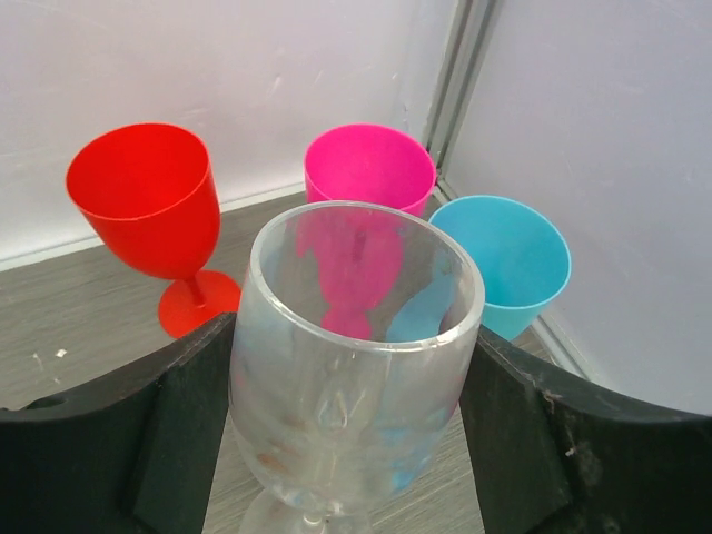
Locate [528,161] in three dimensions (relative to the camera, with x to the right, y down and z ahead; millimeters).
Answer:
(181, -111, 439)

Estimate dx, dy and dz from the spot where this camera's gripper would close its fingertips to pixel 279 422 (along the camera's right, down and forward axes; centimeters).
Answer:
(-1.5, 2.0, -4.1)

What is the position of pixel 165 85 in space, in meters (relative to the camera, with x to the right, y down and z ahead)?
(-0.155, -0.157, 0.364)

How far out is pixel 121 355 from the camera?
0.363 meters

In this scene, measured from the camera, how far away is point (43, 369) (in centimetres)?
35.1

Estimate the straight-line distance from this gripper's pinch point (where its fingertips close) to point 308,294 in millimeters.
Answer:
16

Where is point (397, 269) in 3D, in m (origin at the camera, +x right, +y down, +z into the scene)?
(0.016, -0.001, 0.149)

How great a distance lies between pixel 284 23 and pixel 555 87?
243 mm

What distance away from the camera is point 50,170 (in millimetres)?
377

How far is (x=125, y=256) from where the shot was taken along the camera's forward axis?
27.3 centimetres

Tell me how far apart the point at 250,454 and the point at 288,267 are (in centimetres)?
5.6

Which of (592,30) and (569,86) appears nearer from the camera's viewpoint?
(592,30)

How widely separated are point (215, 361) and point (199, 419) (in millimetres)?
17

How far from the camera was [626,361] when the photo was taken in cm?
39.9

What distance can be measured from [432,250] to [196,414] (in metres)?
0.082

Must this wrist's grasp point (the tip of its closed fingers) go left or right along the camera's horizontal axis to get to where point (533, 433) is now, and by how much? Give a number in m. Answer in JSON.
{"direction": "right", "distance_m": 0.037}

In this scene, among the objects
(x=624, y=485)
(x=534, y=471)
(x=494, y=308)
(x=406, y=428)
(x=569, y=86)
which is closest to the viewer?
(x=624, y=485)

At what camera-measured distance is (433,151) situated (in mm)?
547

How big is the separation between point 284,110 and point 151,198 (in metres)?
0.181

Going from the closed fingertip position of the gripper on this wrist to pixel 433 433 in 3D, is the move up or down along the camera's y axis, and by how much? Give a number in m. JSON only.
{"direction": "down", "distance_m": 0.024}

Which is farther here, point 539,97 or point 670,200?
point 539,97

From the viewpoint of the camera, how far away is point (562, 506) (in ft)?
0.236

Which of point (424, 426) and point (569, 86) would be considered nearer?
point (424, 426)

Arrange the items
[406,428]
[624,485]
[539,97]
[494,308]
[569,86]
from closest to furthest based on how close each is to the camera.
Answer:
[624,485], [406,428], [494,308], [569,86], [539,97]

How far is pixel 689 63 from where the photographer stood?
0.285m

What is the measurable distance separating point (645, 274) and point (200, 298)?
0.378 metres

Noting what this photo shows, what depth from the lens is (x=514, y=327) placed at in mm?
243
